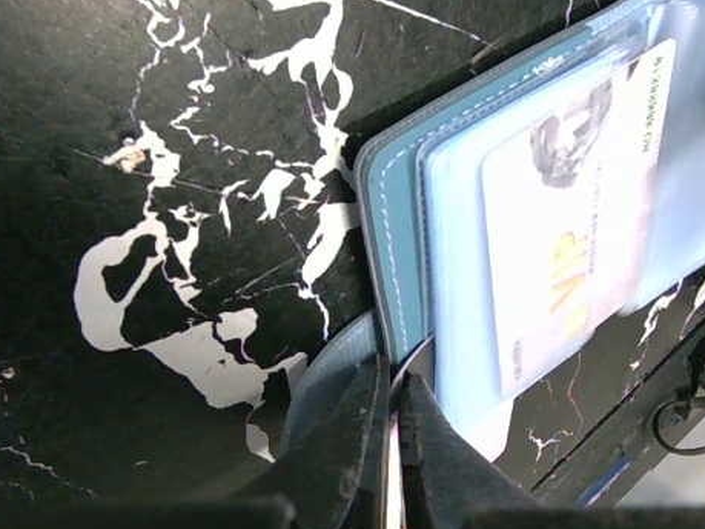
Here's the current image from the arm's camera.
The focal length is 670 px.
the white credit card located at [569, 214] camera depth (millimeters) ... 147
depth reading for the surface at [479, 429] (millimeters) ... 182
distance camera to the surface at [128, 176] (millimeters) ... 91
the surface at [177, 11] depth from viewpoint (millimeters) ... 84
